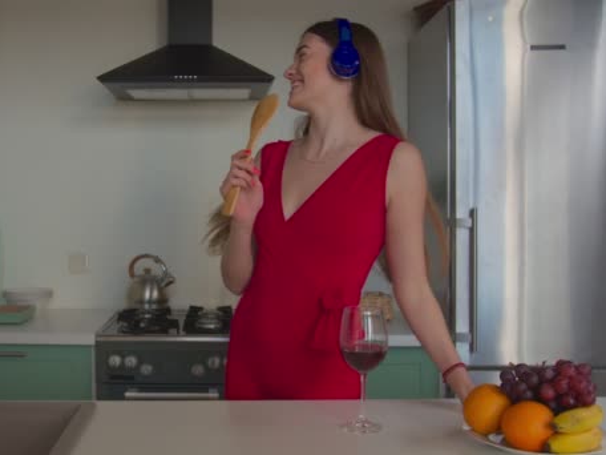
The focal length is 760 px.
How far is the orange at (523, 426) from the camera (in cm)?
104.0
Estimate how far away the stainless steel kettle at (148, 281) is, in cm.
296.0
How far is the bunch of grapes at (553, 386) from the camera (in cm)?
106.5
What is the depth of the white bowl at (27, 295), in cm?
302.5
